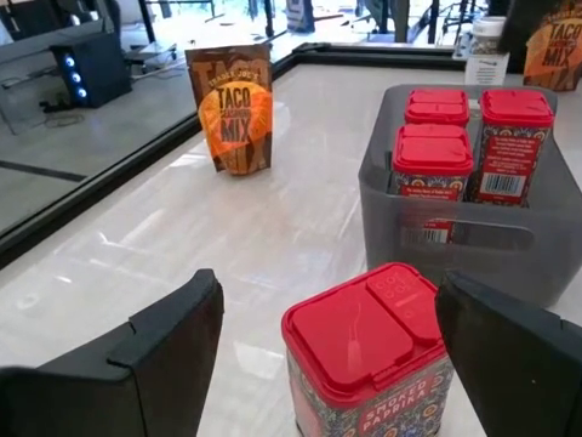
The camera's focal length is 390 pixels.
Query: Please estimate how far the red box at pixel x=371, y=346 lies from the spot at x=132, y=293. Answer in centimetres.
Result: 21.1 centimetres
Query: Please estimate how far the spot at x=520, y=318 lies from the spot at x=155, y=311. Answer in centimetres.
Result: 7.1 centimetres
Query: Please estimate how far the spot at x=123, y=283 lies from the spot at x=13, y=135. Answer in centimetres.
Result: 360.5 centimetres
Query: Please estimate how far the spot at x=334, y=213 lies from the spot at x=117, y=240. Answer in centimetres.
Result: 19.1 centimetres
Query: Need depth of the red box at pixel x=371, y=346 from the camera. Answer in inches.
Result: 5.3 inches
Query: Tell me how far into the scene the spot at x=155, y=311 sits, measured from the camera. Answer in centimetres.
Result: 7.9 centimetres
